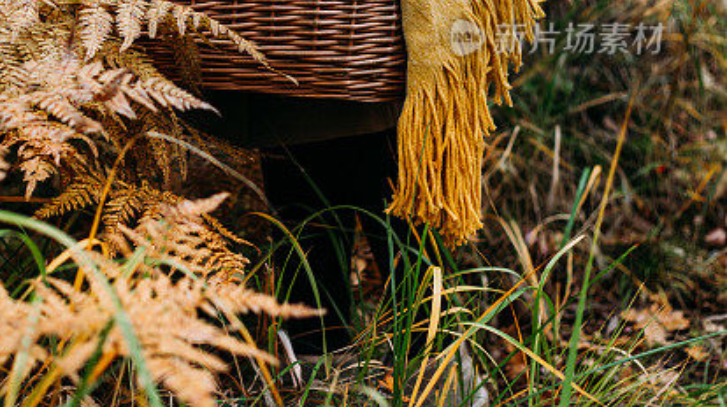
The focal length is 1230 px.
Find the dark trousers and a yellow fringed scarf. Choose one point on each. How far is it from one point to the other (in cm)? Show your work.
Dark trousers: pixel (331, 230), depth ≈ 166.3 cm
Yellow fringed scarf: pixel (452, 35), depth ≈ 149.5 cm
Gap across the image ≈ 29.8 cm
Depth gap = 166.3 − 149.5 = 16.8 cm
Distance = √(gap across the image² + depth gap²) = √(29.8² + 16.8²) = 34.2 cm
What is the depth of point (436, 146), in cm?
151.4
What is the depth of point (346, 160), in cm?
170.4
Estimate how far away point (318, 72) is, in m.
1.438
